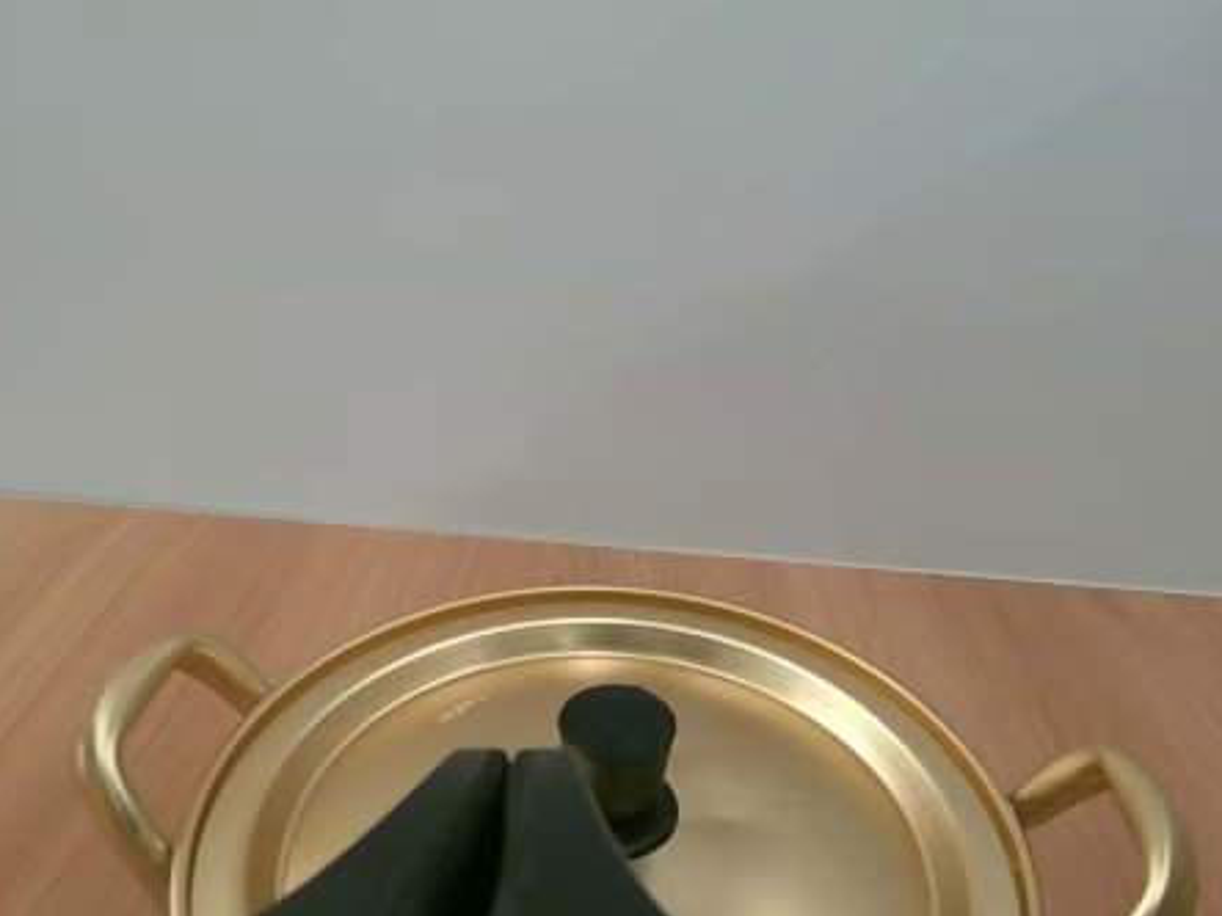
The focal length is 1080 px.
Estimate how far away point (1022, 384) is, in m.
0.405
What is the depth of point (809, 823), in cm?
22.9
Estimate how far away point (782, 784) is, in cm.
23.9
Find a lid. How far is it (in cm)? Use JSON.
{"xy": [842, 862], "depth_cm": 22.0}
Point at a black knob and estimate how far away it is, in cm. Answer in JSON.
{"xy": [616, 724], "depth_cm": 21.1}
